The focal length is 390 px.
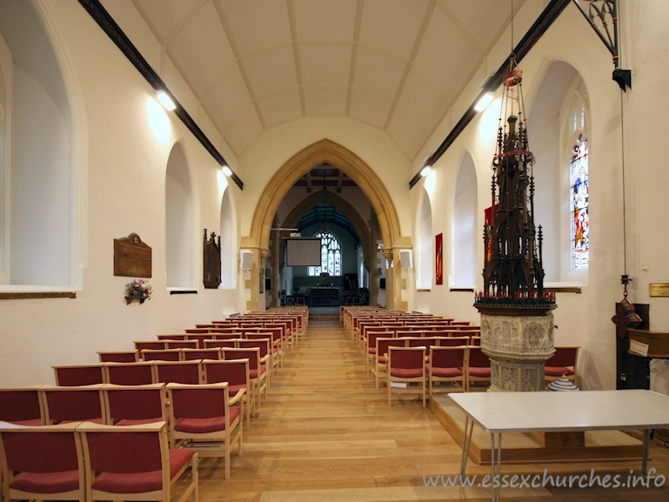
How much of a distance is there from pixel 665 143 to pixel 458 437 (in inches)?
125

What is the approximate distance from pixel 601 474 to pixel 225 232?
1098 centimetres

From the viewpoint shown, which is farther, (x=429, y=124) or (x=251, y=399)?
(x=429, y=124)

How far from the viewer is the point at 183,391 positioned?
102 inches

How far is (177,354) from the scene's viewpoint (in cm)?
385

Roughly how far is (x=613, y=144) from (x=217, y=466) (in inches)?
192

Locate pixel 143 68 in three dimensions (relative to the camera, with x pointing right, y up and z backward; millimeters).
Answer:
(-2984, 2861, -6022)

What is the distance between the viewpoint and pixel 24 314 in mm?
3552

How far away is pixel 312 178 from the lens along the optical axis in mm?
18791

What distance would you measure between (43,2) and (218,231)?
6.66 m

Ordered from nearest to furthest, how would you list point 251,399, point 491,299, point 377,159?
1. point 491,299
2. point 251,399
3. point 377,159

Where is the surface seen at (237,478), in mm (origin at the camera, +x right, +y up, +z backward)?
(-674, -1576, -2662)

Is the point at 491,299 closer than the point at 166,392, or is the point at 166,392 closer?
the point at 166,392

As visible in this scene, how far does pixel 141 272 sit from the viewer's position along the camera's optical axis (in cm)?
577

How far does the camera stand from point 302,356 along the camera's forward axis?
24.0ft

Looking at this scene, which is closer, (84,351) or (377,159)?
(84,351)

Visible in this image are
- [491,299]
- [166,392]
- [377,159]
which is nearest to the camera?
[166,392]

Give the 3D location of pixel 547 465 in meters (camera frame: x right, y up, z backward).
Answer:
(1.56, -1.57, -2.84)

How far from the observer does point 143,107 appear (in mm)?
6092

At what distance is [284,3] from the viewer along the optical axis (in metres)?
7.39

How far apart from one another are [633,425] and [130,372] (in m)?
3.44

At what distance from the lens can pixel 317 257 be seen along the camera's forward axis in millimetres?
19324

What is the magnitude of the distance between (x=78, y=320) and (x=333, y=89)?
9231mm
